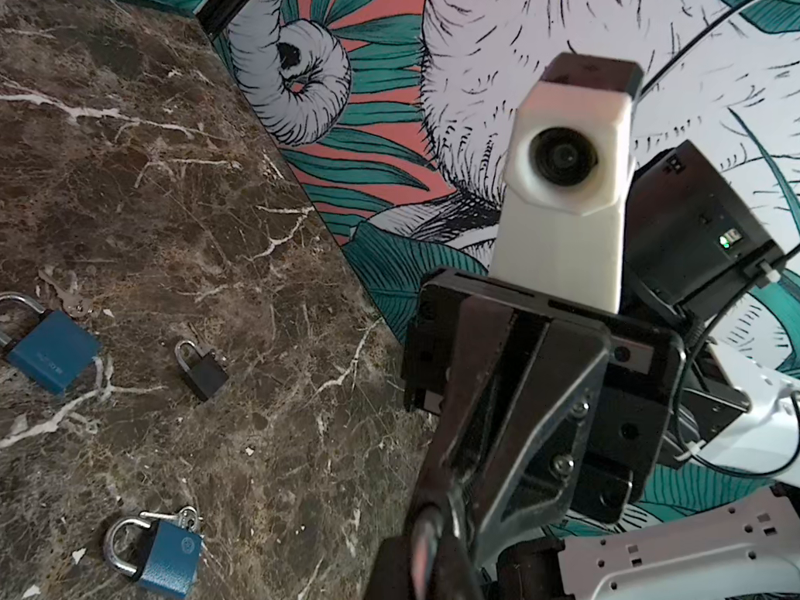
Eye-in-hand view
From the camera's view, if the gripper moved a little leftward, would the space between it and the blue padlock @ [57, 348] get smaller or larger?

Smaller

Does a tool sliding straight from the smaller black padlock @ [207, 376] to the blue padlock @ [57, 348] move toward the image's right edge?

No

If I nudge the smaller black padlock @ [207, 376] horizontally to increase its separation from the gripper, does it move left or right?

Left

